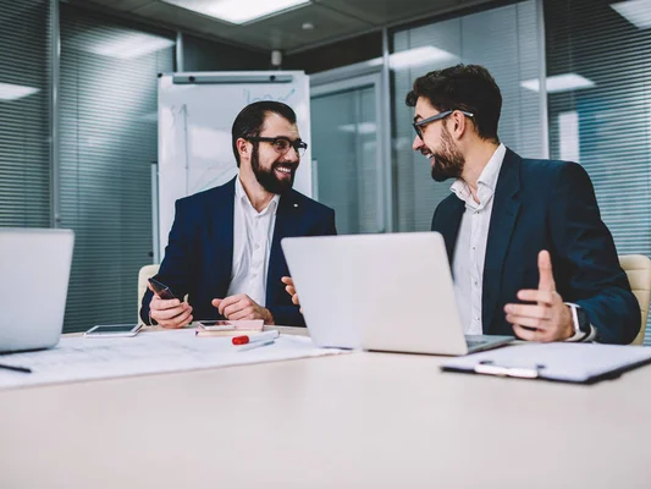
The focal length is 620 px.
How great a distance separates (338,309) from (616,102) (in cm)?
339

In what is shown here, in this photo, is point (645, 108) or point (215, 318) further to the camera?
point (645, 108)

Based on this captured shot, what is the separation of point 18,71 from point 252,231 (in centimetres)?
262

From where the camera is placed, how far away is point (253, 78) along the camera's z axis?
4.26 meters

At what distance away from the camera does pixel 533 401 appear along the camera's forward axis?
0.75m

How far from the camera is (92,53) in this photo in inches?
177

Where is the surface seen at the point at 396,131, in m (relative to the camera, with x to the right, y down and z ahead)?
(0.56, -0.89, 4.90)

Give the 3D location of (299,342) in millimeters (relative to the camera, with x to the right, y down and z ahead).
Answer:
(-56, 215, 1363)

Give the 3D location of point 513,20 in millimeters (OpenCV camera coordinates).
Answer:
(1309, -1560, 4304)

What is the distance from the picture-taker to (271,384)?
2.97 ft

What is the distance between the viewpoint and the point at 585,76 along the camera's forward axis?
401 cm

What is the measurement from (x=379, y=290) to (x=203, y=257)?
1409 mm

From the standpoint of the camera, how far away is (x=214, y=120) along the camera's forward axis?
13.9ft

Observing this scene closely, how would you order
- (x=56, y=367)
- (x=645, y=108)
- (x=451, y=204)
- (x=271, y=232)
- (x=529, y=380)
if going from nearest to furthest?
1. (x=529, y=380)
2. (x=56, y=367)
3. (x=451, y=204)
4. (x=271, y=232)
5. (x=645, y=108)

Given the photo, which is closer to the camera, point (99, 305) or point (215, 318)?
point (215, 318)

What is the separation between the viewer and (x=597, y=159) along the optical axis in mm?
3927

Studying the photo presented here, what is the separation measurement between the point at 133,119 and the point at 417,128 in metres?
3.19

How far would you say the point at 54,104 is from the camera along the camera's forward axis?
14.0ft

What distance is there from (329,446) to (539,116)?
4.01 meters

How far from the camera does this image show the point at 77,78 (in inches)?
174

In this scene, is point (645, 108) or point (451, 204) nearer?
point (451, 204)

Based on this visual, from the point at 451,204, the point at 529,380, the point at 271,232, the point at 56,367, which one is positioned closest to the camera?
the point at 529,380

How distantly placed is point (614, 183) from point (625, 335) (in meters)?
2.83
